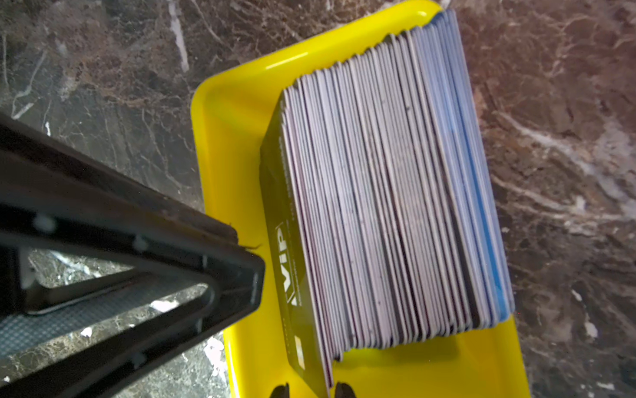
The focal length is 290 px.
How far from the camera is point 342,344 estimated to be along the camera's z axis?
86mm

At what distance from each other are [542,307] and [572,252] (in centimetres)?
2.3

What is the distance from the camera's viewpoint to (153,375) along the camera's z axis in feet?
0.499

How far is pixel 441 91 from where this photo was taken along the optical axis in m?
0.091

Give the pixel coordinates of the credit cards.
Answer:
[383, 198]

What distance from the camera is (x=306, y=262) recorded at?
3.63 inches

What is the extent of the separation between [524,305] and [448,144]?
78 millimetres

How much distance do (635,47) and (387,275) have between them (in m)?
0.131

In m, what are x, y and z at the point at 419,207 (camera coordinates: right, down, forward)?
(0.030, 0.003, 0.087)

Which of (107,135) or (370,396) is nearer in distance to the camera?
(370,396)

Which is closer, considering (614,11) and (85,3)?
(614,11)

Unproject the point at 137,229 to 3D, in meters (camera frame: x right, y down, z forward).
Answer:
(-0.035, 0.006, 0.056)

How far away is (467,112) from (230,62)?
0.128 metres

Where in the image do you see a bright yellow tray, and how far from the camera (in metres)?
[428,396], 0.099 metres

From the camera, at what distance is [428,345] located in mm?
122

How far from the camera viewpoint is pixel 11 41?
21.2 centimetres

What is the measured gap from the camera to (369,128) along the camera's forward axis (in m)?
0.095

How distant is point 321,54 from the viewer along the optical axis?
0.111 meters

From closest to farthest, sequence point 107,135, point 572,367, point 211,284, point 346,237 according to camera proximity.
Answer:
point 211,284 → point 346,237 → point 572,367 → point 107,135
